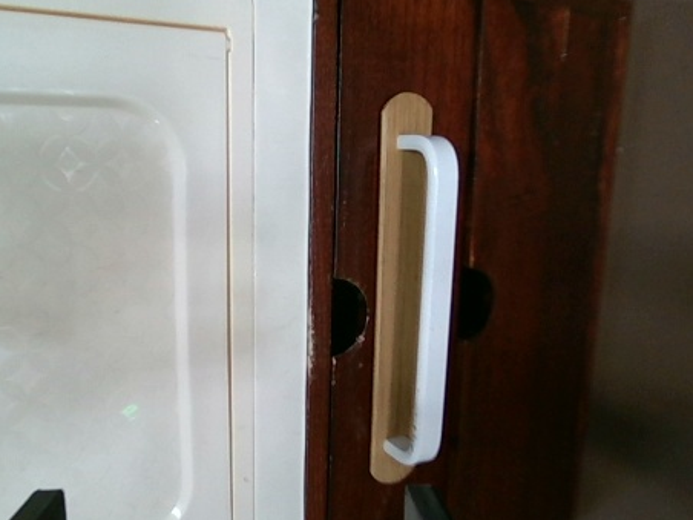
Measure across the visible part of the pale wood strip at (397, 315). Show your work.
Real size ≈ 20.9 cm
Endpoints: (391, 481), (407, 93)
Size in pixels = sqrt((407 - 391)^2 + (481 - 93)^2) = 388 px
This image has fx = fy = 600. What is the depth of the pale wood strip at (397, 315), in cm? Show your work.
Distance = focal length * real size / size in pixels = 600 * 20.9 / 388 = 32.3 cm
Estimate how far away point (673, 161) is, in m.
0.321
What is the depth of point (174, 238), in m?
0.259
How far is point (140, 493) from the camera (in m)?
0.281
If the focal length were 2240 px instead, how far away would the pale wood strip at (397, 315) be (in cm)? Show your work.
Distance = focal length * real size / size in pixels = 2240 * 20.9 / 388 = 120.7 cm
